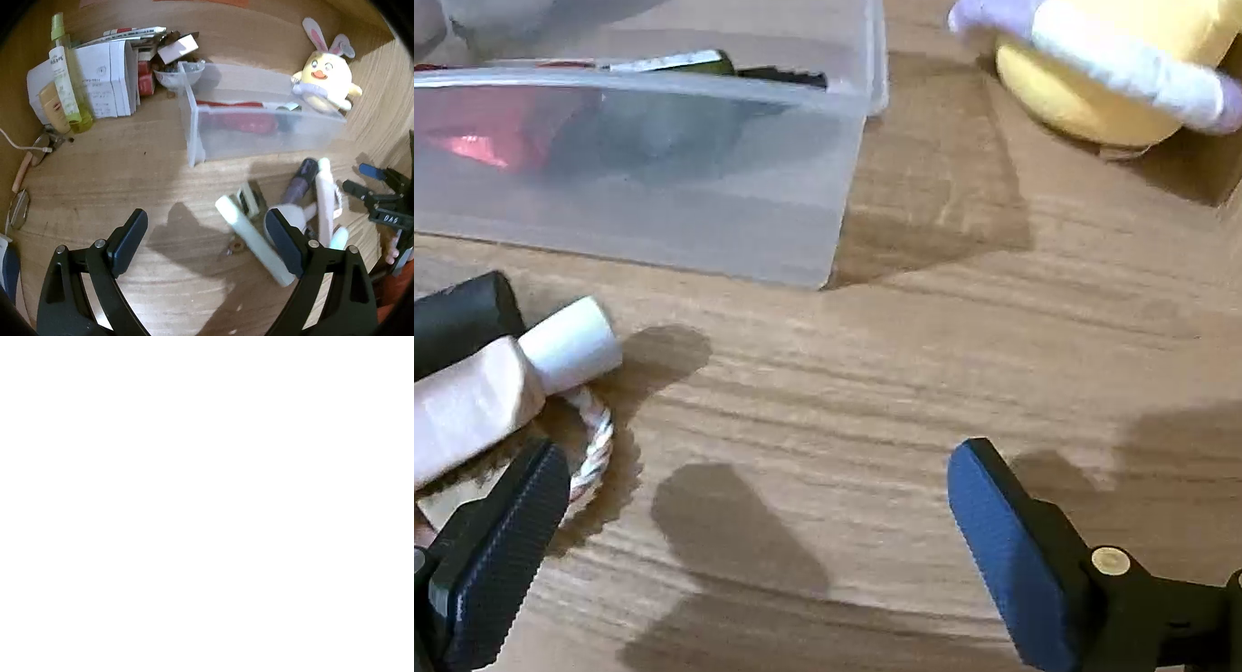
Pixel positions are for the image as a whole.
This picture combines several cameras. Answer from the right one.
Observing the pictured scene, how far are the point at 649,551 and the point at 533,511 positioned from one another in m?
0.04

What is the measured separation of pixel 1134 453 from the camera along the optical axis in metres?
0.16

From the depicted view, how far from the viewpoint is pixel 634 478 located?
0.14 m

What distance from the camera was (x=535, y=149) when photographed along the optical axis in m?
0.14

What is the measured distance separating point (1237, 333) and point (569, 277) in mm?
274

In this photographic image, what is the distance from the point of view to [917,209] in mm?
218

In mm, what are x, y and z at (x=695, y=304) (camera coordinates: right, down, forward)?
(-43, -10, 177)

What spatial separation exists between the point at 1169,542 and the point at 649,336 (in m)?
0.18

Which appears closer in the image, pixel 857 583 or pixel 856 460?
pixel 857 583

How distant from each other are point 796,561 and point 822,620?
1.7 centimetres

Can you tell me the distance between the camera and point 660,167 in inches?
5.80

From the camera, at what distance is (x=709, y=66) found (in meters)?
0.19

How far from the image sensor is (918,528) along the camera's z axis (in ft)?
0.46

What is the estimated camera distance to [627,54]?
26.8cm

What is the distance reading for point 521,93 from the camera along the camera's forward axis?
0.13m

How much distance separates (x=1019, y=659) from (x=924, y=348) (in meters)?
0.10

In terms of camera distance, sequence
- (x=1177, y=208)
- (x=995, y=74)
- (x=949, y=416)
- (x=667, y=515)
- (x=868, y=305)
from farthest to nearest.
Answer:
(x=995, y=74), (x=1177, y=208), (x=868, y=305), (x=949, y=416), (x=667, y=515)

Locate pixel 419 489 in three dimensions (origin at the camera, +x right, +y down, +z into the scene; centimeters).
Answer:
(-10.0, 4.1, 10.9)

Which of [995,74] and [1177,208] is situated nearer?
[1177,208]

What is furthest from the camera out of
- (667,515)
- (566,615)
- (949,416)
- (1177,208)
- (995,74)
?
(995,74)

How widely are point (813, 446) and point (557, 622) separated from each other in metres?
0.08

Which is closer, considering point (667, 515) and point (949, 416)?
point (667, 515)

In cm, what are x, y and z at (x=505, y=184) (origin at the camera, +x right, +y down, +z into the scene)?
(-10.4, -4.9, 15.5)
